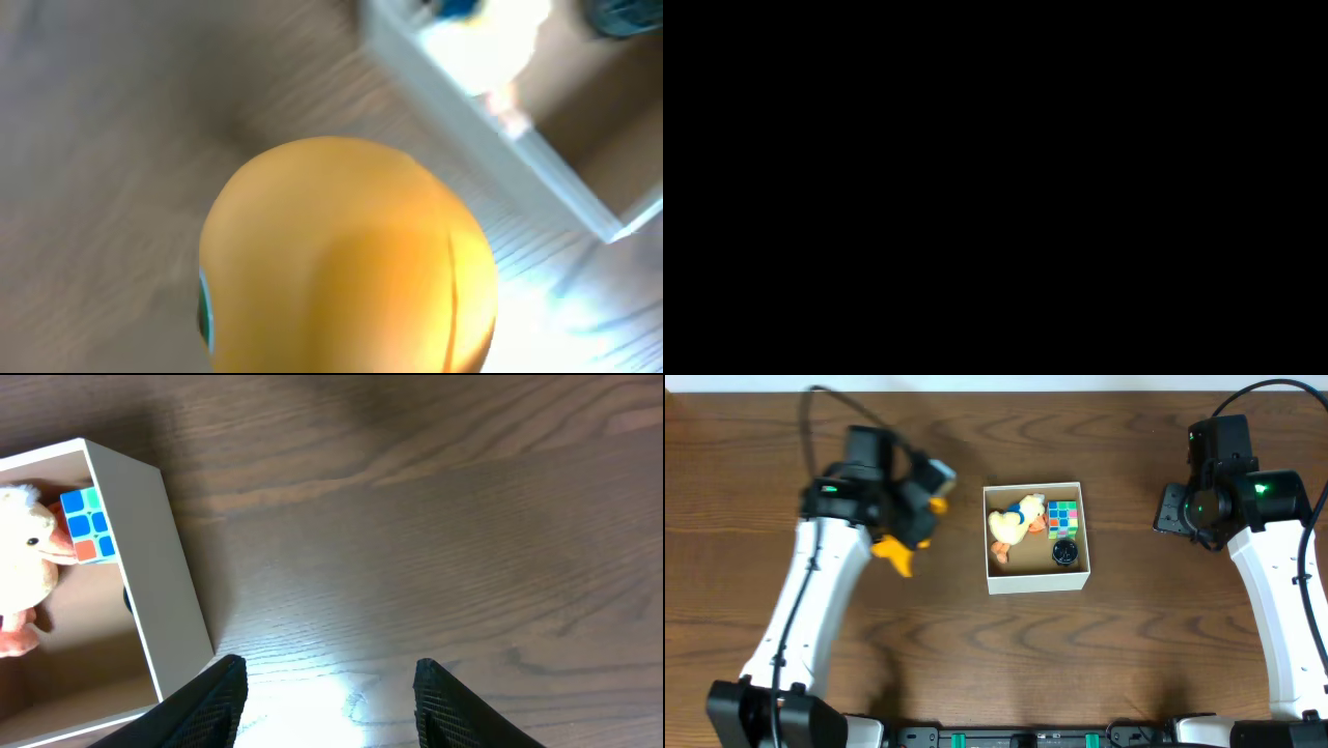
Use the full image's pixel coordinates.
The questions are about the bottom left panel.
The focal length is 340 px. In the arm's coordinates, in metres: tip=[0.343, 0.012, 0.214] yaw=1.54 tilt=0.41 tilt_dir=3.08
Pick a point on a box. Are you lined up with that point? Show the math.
Box: at (156, 572)
Where the gripper would land: (326, 591)
Error right in the picture ≈ -0.129 m
Error up in the picture ≈ 0.022 m
Picture right, in the arm's axes = (cos(yaw), sin(yaw)) = (cos(1.54), sin(1.54)) = (0.031, 1.000)
Picture up, in the arm's axes = (-sin(yaw), cos(yaw)) = (-1.000, 0.031)
Move = error right × picture right + error up × picture up = -0.129 × (0.031, 1.000) + 0.022 × (-1.000, 0.031) = (-0.026, -0.128) m
Goal = tip + move = (0.343, 0.012) + (-0.026, -0.128) = (0.317, -0.116) m
Distance to move = √((-0.026)² + (-0.128)²) = 0.131 m
Lined up (within 0.02 m)? 0.131 ≥ 0.02, so no
